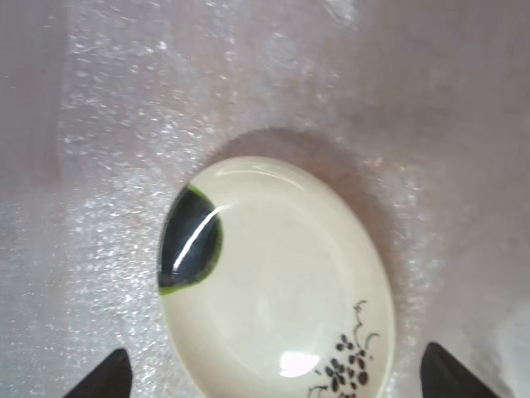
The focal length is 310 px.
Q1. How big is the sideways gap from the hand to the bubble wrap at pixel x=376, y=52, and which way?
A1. 2.0 inches to the right

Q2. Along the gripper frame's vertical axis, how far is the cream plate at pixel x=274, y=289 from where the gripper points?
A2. 1.7 inches down

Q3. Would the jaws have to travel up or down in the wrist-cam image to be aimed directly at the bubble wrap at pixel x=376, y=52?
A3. Up

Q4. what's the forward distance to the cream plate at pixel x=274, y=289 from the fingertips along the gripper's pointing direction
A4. About 3.1 inches

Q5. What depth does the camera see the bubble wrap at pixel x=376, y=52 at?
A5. About 5.9 inches

